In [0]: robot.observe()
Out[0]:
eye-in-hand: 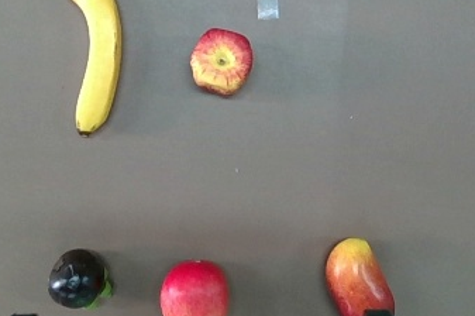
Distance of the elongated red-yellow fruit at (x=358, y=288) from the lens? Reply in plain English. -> From the viewpoint of this photo, the elongated red-yellow fruit at (x=358, y=288) is 0.591 meters away.
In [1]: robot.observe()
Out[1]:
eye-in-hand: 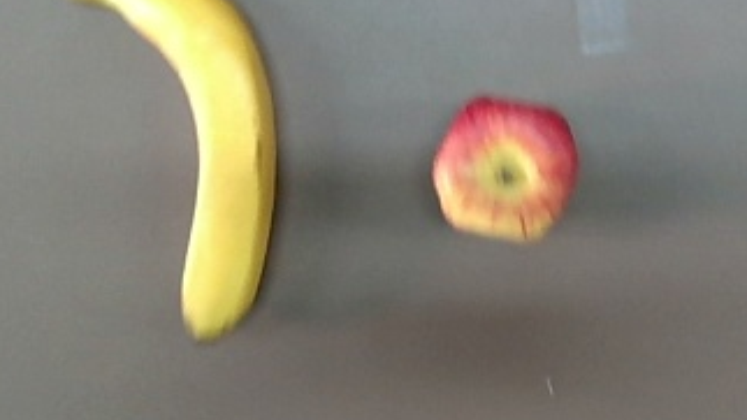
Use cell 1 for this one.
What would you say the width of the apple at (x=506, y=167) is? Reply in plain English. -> The breadth of the apple at (x=506, y=167) is about 0.066 meters.
